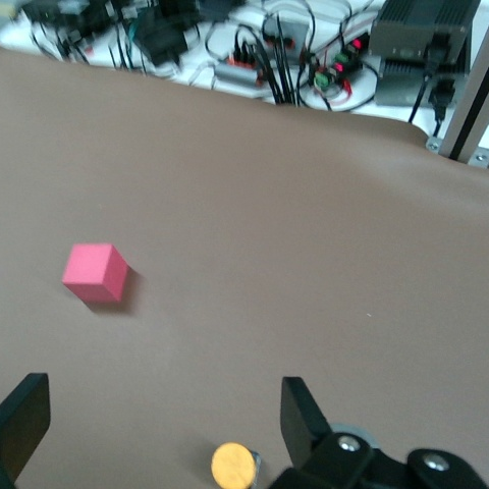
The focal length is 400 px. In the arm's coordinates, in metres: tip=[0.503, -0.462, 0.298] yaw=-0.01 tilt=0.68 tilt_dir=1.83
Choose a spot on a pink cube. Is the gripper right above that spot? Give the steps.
Pink cube: pixel (96, 270)
Where the gripper would land: (236, 450)
Offset right in the image ≈ -0.167 m
Offset up in the image ≈ 0.216 m
Image right, in the arm's axes = (cos(yaw), sin(yaw)) = (cos(-0.01), sin(-0.01)) = (1.000, -0.010)
Image up, in the arm's axes = (-sin(yaw), cos(yaw)) = (0.010, 1.000)
Move = offset right * image right + offset up * image up = -0.167 * (1.000, -0.010) + 0.216 * (0.010, 1.000) = (-0.165, 0.218) m
Goal = tip + move = (0.503, -0.462) + (-0.165, 0.218) = (0.338, -0.244) m
Distance to move = sqrt((-0.165)^2 + 0.218^2) = 0.273 m
Lined up (within 0.02 m)? 0.273 >= 0.02, so no
